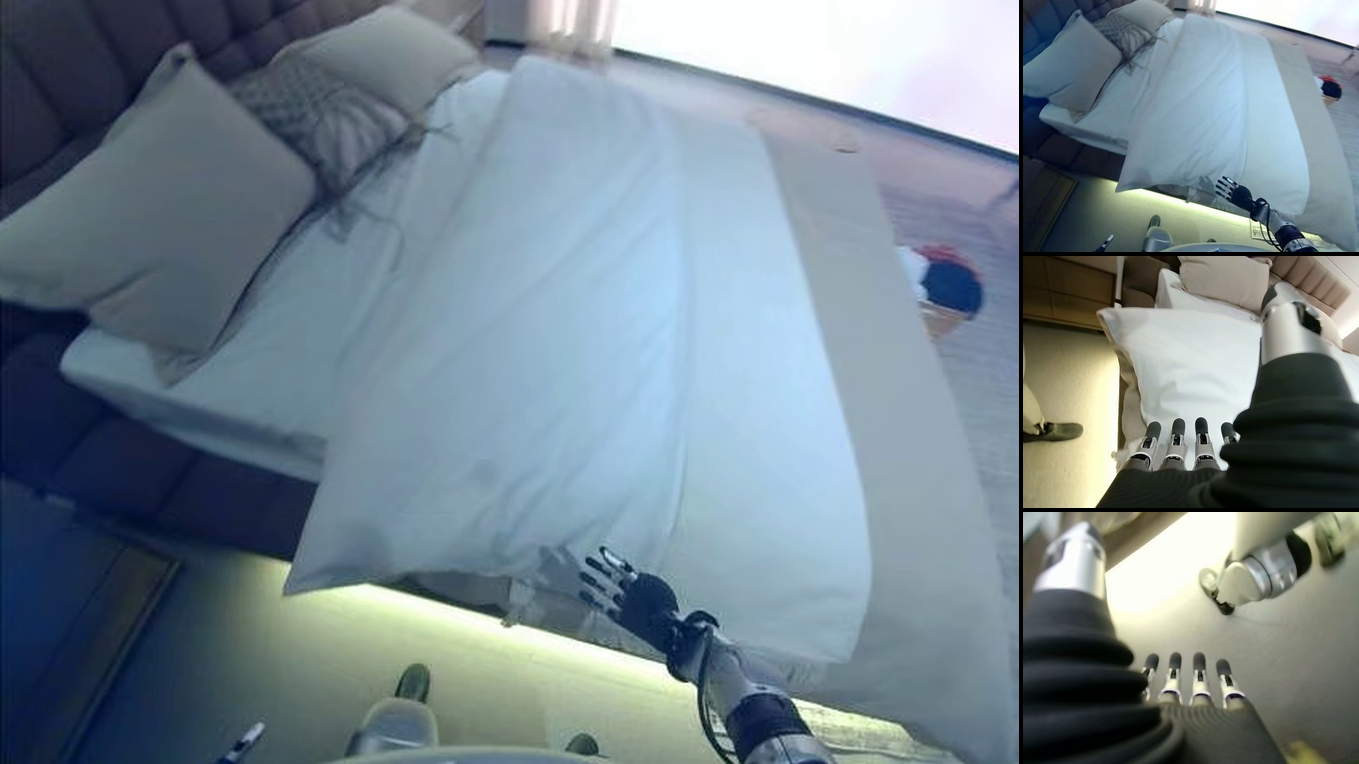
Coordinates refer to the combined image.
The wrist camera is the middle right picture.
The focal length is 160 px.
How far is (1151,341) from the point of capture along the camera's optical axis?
0.407 metres

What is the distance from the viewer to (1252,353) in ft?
1.597

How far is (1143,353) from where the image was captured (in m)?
0.389

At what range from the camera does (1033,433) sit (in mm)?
508

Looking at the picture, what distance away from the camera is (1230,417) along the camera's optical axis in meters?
0.331

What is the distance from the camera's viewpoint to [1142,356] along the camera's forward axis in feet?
1.266

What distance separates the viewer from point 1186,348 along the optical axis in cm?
42.5

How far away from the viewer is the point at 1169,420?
1.031ft

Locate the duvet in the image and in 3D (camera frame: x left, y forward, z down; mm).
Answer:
(1108, 314), at (233, 450, -197)
